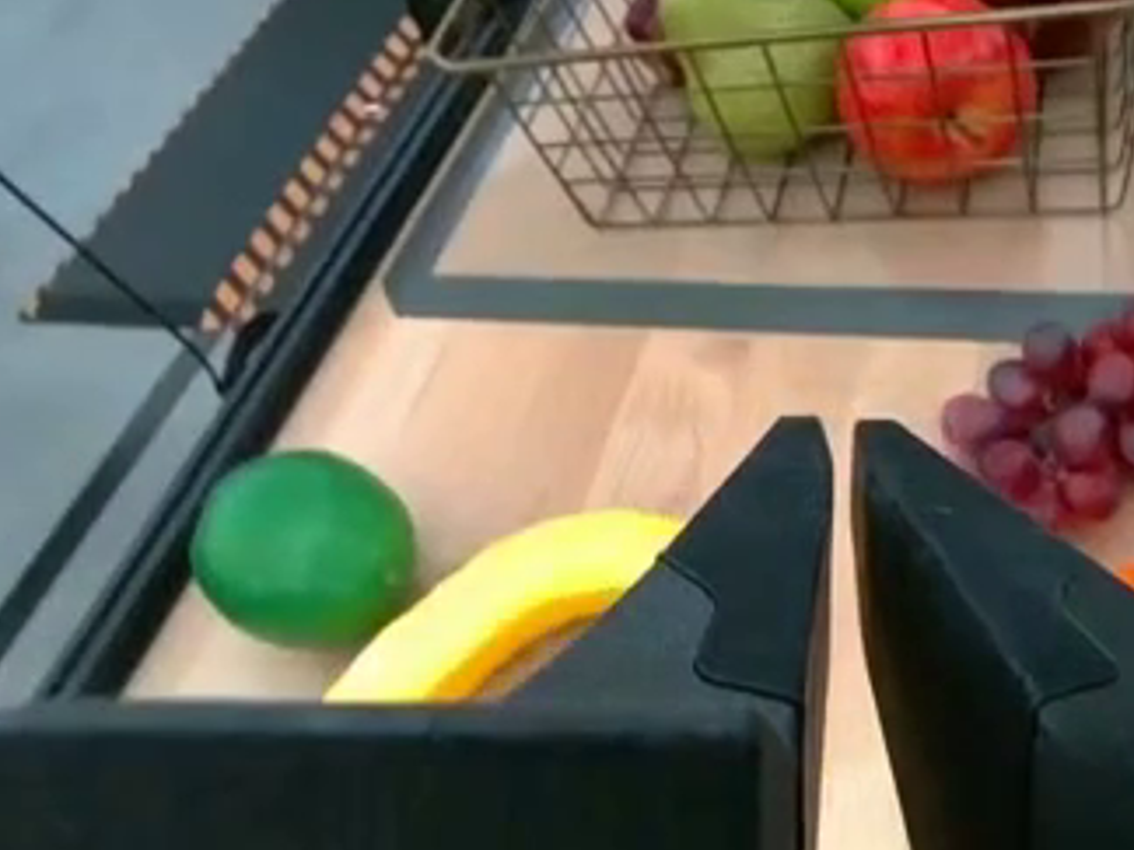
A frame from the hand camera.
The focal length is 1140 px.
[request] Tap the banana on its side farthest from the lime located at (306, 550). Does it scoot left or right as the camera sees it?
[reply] left
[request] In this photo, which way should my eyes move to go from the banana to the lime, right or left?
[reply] left
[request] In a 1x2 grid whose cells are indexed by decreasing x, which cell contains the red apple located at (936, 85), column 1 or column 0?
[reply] column 0
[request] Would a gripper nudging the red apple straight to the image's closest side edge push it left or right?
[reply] right
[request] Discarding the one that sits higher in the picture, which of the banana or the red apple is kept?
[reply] the banana
